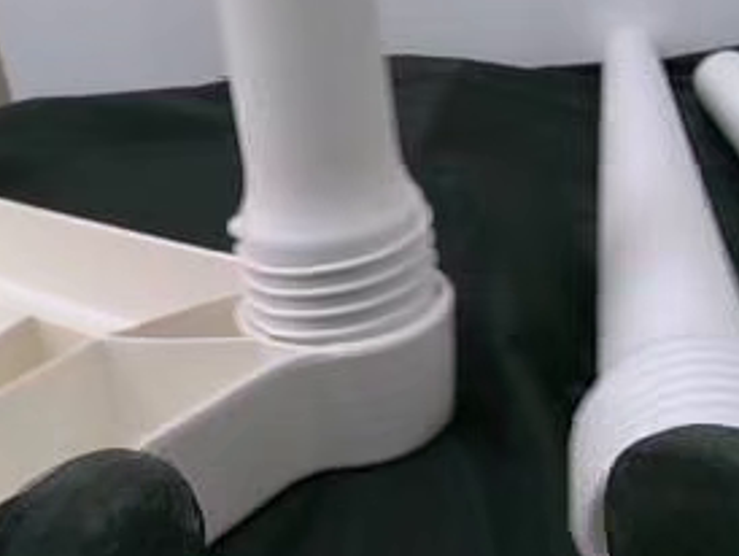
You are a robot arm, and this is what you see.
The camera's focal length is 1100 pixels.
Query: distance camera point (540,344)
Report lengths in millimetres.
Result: I'd say 269 millimetres.
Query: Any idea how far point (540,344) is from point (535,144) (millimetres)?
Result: Straight line: 169 millimetres.
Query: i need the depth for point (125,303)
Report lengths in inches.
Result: 12.0 inches from the camera.
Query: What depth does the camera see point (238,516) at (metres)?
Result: That's 0.216 metres.
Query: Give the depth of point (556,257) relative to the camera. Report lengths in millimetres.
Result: Depth: 316 millimetres.
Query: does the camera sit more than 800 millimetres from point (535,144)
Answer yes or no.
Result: No
